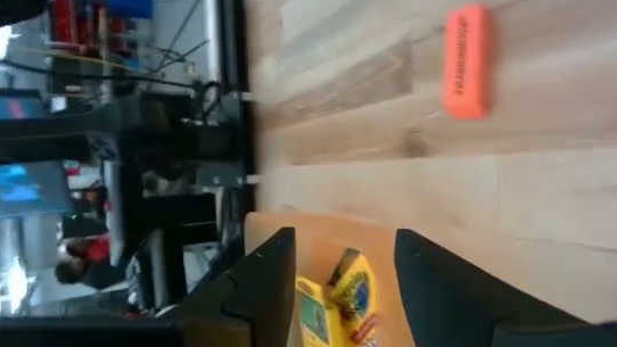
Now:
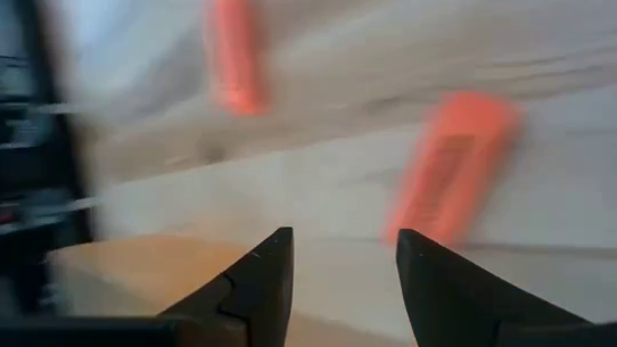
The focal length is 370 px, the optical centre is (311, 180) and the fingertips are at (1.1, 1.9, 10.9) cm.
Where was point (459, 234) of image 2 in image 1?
out of view
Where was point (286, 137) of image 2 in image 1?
[508, 142]
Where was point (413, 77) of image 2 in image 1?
out of view
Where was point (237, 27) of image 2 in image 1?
[475, 40]
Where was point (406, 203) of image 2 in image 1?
out of view
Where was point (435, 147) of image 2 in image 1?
out of view
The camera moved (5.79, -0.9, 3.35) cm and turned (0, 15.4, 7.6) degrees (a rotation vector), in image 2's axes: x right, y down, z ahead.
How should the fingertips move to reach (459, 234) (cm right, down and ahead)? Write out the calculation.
Same point in image 1: out of view, so can't triangulate
Depth by eye ≈ 13.1 cm
Right of the camera = (x − centre x) × depth ÷ focal length = (459 − 311) × 13.1 ÷ 370 = 5.2 cm
Down from the camera = (y − centre y) × depth ÷ focal length = (234 − 180) × 13.1 ÷ 370 = 1.9 cm
Offset = (right, down, depth) − fingertips = (5.2, 1.9, 13.1) − (1.1, 1.9, 10.9) = (4.1, 0.0, 2.2) cm
Between the fingers? no
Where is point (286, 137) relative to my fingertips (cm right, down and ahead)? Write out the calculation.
Same point in image 1: (508, 142)
Lens distortion: small
Corrected for the turn = (508, 142) rotated by (0, -15.4, -7.6) degrees = (388, 128)
Shift in x = 388 − 286 = 102 px
Pixels from centre = 388 − 311 = 77 px
Depth = (focal length × move right − pixels from centre × move ahead) ÷ shift = (370 × 5.79 − 77 × 3.35) ÷ 102 = (2142.3 − 257.95) ÷ 102 = 1884.35 ÷ 102 = 18.5 cm
Right of the camera = (x − centre x) × depth ÷ focal length = (286 − 311) × 18.5 ÷ 370 = -1.2 cm
Down from the camera = (y − centre y) × depth ÷ focal length = (137 − 180) × 18.5 ÷ 370 = -2.1 cm
Offset = (right, down, depth) − fingertips = (-1.2, -2.1, 18.5) − (1.1, 1.9, 10.9) = (-2.3, -4.0, 7.6) cm
Between the fingers? no
